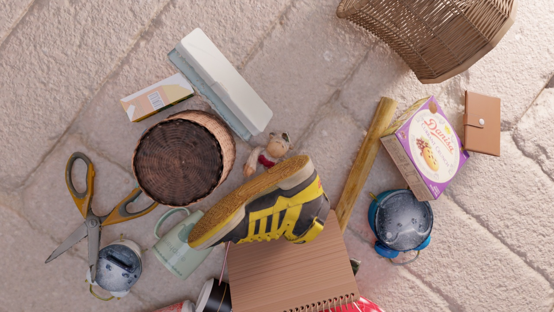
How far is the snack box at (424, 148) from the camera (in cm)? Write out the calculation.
Edge pixels: (403, 113), (447, 185)
True span across the view: about 15.6 cm
Apparent span = sqrt((447 - 403)^2 + (185 - 113)^2) = 84 px
Focal length: about 400 px
Depth = focal length * true span / apparent span = 400 * 15.6 / 84 = 74.3 cm
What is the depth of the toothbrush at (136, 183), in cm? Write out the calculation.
Edge pixels: (144, 130), (134, 202)
True span across the view: about 13.0 cm
Apparent span = sqrt((144 - 134)^2 + (202 - 130)^2) = 73 px
Depth = focal length * true span / apparent span = 400 * 13.0 / 73 = 71.2 cm
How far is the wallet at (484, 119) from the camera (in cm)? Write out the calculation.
Edge pixels: (482, 94), (481, 153)
True span across the view: about 11.5 cm
Apparent span = sqrt((482 - 481)^2 + (153 - 94)^2) = 59 px
Depth = focal length * true span / apparent span = 400 * 11.5 / 59 = 78.0 cm
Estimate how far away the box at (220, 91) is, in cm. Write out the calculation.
Edge pixels: (181, 39), (263, 131)
True span across the view: about 20.8 cm
Apparent span = sqrt((263 - 181)^2 + (131 - 39)^2) = 123 px
Depth = focal length * true span / apparent span = 400 * 20.8 / 123 = 67.6 cm
